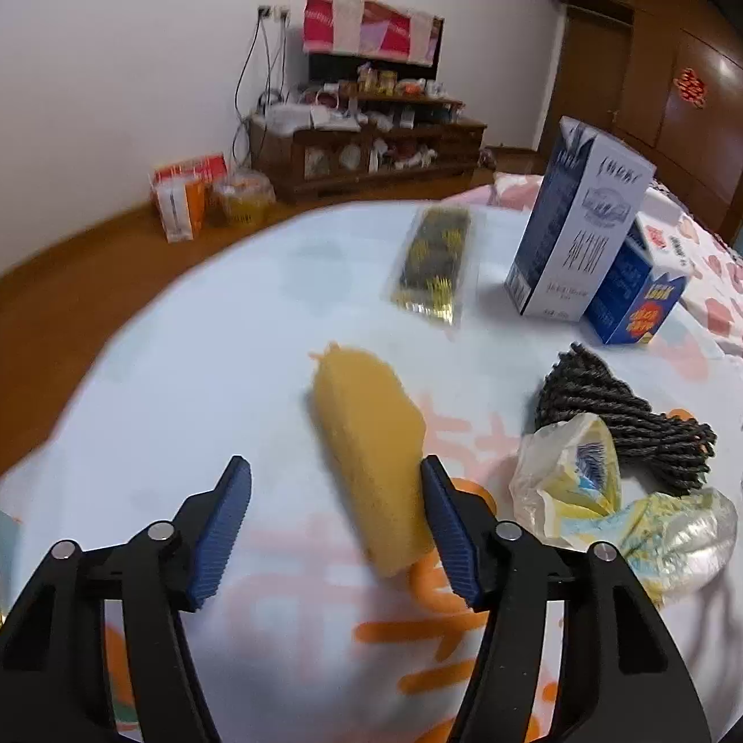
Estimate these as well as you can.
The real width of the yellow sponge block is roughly 3.2 cm.
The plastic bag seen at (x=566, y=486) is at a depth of 10.4 cm.
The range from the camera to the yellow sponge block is 12.0 cm.
